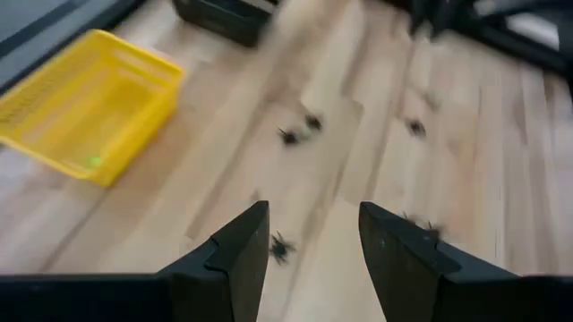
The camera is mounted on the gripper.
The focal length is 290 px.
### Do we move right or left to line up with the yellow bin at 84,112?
left

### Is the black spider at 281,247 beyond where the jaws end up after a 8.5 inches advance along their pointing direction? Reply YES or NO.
NO

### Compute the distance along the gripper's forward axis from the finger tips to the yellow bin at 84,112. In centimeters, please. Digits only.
22.8

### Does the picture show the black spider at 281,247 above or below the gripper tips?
below

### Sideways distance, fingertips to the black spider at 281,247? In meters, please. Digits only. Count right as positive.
-0.019

